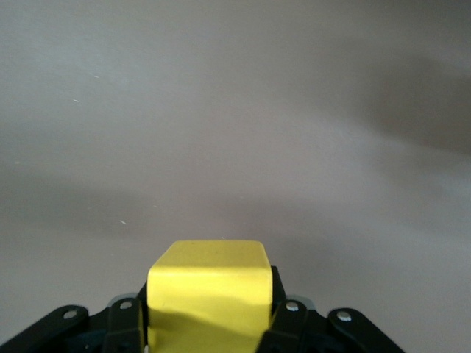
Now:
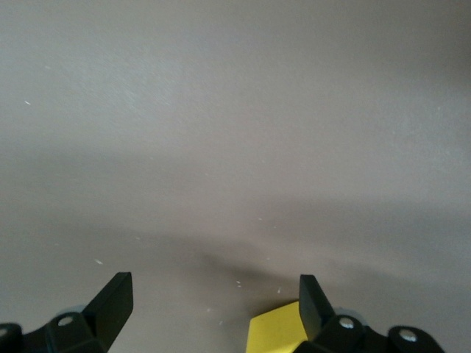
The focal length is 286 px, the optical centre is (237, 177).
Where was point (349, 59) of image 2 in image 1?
[305, 103]
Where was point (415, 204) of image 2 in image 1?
[334, 193]
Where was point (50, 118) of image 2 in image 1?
[94, 115]
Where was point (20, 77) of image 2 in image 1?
[72, 82]
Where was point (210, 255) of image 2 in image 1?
[207, 220]
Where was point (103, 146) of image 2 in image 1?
[136, 140]
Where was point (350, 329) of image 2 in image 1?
on the gripper
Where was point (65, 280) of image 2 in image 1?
[94, 236]
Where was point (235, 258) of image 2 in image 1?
[224, 222]
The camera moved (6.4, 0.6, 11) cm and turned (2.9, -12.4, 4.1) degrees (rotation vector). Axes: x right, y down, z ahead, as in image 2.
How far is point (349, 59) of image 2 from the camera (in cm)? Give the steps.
Same point in image 1: (305, 103)
Lens distortion: small
Without the rotation = (305, 103) rotated by (-2.9, 12.4, -4.1) degrees = (368, 106)
Disparity in y = 106 - 59 = 47 px
Pixels from centre = 106 - 177 = -71 px
Depth = (focal length * move down - pixels from centre * move ahead) / disparity = (286 * 0.6 - (-71) * 11) / 47 = (171.6 - (-781)) / 47 = 952.6 / 47 = 20.3 cm
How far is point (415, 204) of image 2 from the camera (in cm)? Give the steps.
Same point in image 1: (334, 193)
Lens distortion: small
Without the rotation = (334, 193) rotated by (-2.9, 12.4, -4.1) degrees = (412, 200)
Disparity in y = 200 - 204 = -4 px, too small to triangulate
Depth by eye: about 20.4 cm
